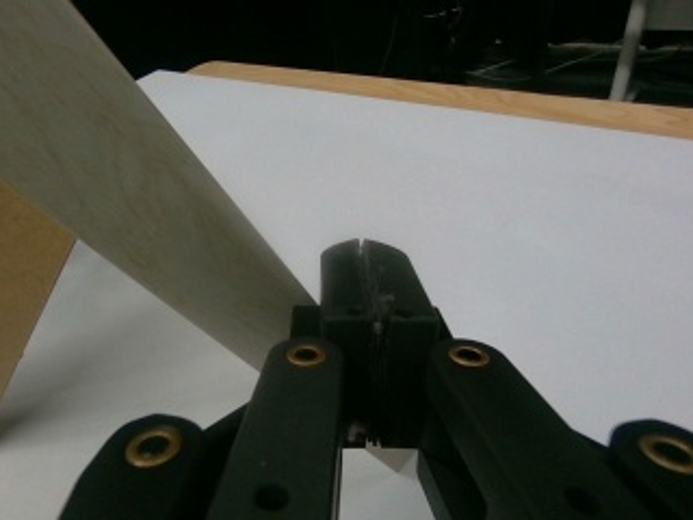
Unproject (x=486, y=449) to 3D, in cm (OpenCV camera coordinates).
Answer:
(1.6, 2.2, 5.6)

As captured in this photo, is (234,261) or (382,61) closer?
(234,261)

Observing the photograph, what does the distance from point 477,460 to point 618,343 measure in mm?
184

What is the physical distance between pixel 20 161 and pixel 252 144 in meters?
0.344

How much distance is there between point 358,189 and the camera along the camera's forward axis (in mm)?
329

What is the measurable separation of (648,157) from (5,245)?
35.5 centimetres

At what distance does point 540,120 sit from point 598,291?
177mm

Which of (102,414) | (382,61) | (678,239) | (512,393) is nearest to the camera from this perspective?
(512,393)

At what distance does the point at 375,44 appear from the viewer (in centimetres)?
153.9

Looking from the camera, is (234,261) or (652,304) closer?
(234,261)

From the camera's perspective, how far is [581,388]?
0.198 metres

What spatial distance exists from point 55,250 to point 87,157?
0.123 m

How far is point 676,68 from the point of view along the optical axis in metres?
1.626

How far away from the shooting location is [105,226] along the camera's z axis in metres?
0.082

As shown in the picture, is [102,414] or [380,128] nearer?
[102,414]

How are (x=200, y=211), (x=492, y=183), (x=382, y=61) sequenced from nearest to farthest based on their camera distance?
(x=200, y=211) → (x=492, y=183) → (x=382, y=61)

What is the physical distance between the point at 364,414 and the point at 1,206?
0.167 meters

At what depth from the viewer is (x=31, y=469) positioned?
7.95 inches

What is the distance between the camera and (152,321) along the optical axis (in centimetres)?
26.1

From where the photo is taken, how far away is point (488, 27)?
1.847 meters

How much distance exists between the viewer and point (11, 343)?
0.184m

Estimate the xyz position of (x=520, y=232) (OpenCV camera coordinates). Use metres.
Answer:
(0.098, -0.015, 0.273)

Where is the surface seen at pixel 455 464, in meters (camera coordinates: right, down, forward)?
(0.016, 0.031, 0.073)
